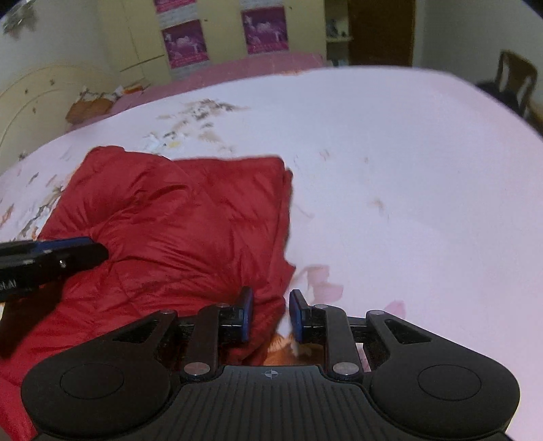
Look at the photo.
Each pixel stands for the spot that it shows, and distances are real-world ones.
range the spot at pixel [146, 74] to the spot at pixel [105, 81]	44 cm.
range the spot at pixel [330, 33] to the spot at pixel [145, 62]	183 cm.
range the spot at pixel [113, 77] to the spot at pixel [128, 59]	23 cm.
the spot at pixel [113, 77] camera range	170 cm.
